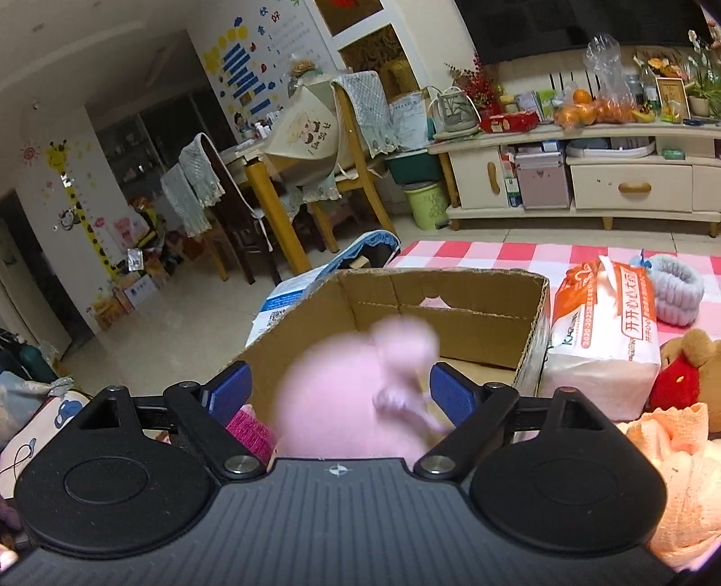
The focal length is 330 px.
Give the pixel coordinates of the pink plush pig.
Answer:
(356, 392)

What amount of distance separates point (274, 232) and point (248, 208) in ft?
0.57

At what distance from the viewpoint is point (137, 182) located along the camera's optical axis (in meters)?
2.99

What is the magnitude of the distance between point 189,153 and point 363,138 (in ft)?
2.71

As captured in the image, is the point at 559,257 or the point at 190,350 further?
the point at 190,350

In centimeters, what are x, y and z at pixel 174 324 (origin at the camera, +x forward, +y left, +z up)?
(194.5, 108.5, -24.8)

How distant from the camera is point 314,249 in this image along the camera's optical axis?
1975 millimetres

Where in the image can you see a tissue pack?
[598,324]

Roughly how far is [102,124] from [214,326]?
2908 mm

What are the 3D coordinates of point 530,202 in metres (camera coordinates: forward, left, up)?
(1.096, -0.678, 0.304)

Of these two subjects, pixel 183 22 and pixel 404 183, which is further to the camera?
pixel 183 22

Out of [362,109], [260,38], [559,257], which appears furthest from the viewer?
[260,38]

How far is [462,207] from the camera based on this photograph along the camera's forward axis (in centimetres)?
138.4

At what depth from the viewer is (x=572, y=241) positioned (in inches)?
39.87

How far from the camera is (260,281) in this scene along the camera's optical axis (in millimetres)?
1926

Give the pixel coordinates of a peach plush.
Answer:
(675,473)

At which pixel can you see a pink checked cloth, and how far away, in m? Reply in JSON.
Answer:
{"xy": [495, 253], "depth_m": 0.366}

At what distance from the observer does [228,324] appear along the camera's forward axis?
160.5 cm

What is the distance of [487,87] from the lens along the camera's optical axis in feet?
3.79

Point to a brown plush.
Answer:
(689, 370)

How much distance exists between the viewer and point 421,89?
140.7 cm

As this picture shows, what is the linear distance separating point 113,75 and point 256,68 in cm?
152.3

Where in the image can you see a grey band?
(675, 293)
